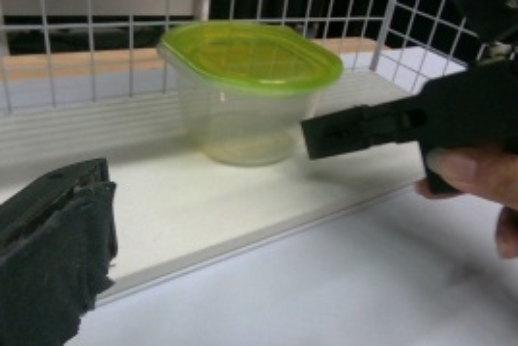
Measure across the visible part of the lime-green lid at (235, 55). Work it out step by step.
Real size ≈ 10.5 cm
Endpoints: (159, 45), (341, 69)
Apparent size = √((341 - 159)² + (69 - 45)²) = 184 px
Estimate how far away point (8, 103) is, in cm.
26.4
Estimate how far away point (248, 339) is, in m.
0.178
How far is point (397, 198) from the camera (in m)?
0.286
